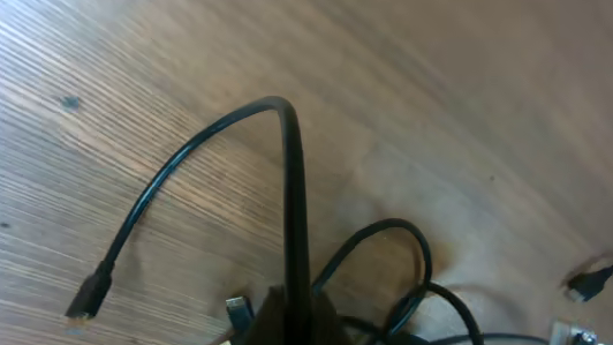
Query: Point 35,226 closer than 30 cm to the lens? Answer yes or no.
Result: Yes.
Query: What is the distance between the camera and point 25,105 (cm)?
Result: Around 18.3 cm.
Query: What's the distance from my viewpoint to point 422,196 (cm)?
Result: Around 28.7 cm.
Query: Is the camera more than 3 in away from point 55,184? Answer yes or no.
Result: Yes.
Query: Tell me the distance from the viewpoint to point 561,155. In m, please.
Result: Around 0.333 m.
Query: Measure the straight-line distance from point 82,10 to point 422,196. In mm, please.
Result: Around 246 mm.
